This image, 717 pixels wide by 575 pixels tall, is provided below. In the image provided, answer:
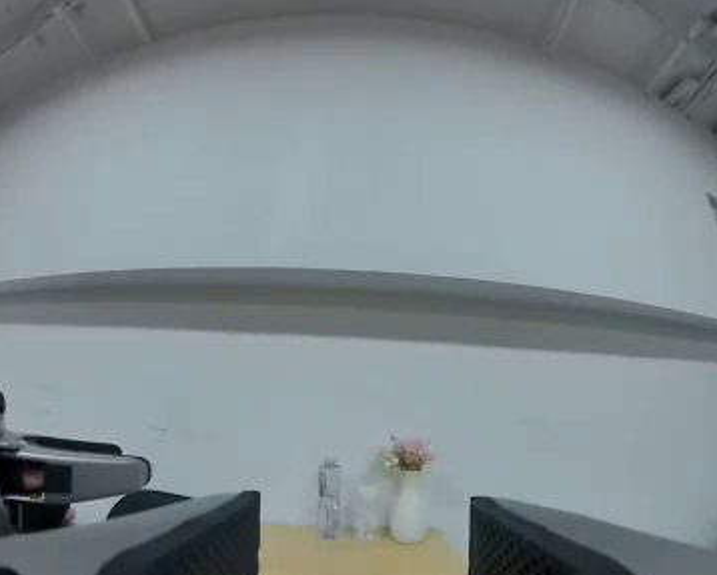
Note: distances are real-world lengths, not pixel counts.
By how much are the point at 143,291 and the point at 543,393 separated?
1477 mm

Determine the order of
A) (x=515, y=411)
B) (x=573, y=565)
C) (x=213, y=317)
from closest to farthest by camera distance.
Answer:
(x=573, y=565) → (x=515, y=411) → (x=213, y=317)

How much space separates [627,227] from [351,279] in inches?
42.78

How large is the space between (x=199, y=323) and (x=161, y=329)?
6.04 inches

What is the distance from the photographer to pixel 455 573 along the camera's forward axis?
0.449m

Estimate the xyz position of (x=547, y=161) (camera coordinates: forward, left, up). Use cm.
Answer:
(105.7, -71.8, 51.7)

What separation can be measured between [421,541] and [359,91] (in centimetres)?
158.2

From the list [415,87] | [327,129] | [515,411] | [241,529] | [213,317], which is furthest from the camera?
[415,87]

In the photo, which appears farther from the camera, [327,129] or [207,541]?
[327,129]

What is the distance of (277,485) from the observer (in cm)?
75.8

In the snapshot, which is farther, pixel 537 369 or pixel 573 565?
pixel 537 369

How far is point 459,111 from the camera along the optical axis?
1.139m

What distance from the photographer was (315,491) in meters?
0.752

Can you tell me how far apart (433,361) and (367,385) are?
223 millimetres

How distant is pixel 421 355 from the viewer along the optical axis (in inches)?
36.18

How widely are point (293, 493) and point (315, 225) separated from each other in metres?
0.808

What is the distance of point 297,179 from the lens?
98.1 cm

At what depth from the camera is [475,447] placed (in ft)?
2.629

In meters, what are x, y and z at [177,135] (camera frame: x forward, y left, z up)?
(1.104, 0.717, 0.640)

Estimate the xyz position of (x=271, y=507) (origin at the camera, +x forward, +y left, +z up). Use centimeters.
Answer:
(72.9, 27.0, -64.6)

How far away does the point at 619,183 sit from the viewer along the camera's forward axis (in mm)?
1050

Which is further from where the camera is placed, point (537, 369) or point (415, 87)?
point (415, 87)

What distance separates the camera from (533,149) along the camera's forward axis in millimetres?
1077
